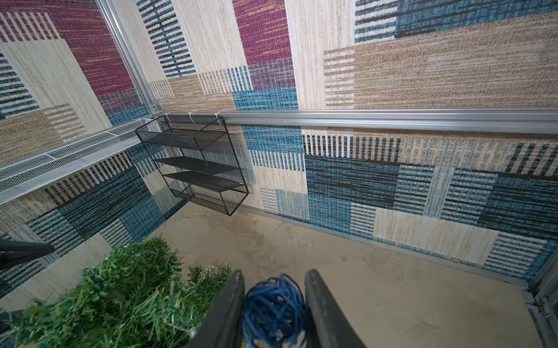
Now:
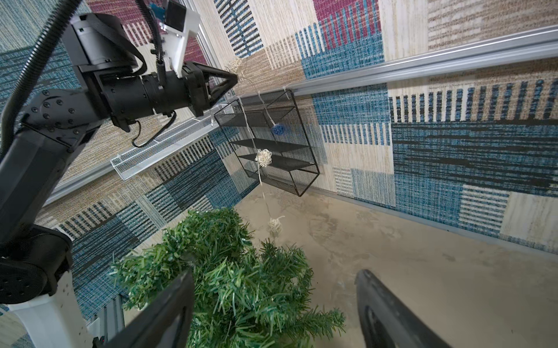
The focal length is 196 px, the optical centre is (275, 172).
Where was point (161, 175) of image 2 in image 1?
[55, 197]
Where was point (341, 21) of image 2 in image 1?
[266, 70]
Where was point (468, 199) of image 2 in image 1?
[354, 213]
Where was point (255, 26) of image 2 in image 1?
[188, 52]
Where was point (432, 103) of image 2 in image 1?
[330, 143]
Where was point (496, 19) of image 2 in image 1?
[361, 97]
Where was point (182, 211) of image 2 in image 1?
[84, 240]
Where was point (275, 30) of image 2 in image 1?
[208, 61]
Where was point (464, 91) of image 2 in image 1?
[348, 138]
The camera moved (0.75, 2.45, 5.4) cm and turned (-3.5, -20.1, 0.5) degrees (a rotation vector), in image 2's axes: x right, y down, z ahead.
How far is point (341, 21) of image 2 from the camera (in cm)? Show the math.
In image 1: (266, 70)
Lens distortion: small, but non-square pixels can throw off triangulation
Estimated depth ≈ 42.7 cm
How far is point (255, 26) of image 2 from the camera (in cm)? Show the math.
In image 1: (188, 52)
Lens distortion: small, but non-square pixels can throw off triangulation
Estimated depth ≈ 57.7 cm
